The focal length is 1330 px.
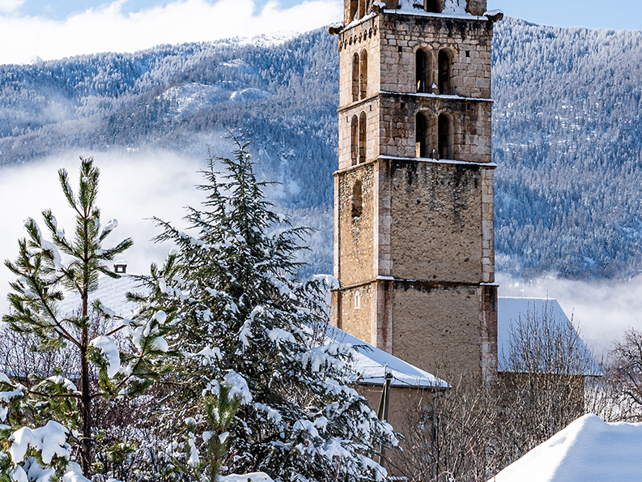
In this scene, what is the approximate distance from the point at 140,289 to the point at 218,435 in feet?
11.6

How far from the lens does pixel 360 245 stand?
4714cm

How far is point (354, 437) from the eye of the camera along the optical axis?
22.1 meters

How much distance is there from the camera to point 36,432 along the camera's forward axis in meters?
11.4

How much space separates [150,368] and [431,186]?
3454 cm

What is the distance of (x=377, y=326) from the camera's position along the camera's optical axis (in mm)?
45004

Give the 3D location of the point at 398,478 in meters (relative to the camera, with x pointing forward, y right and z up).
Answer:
(27.74, 1.61, -4.88)

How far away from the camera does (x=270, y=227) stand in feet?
70.7

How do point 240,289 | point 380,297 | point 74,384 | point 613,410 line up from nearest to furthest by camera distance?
point 74,384 < point 240,289 < point 380,297 < point 613,410

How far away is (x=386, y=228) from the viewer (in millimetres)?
45967

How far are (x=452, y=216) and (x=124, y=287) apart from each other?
12158mm

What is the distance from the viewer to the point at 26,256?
12322mm

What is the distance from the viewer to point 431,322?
45574 mm

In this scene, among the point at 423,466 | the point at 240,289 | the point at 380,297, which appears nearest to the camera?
the point at 240,289

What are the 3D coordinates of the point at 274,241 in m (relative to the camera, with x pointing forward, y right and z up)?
(21.34, -0.74, -0.01)

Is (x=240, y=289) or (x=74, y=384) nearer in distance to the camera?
(x=74, y=384)

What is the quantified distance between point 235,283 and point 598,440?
305 inches

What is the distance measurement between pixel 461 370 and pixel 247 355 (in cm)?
2532

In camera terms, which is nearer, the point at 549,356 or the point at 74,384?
the point at 74,384

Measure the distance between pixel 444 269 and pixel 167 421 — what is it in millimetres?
26918

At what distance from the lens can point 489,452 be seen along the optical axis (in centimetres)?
3540

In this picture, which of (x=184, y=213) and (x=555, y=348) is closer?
(x=184, y=213)

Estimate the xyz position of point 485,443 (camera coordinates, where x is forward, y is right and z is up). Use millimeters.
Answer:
(35923, 4409, -5410)
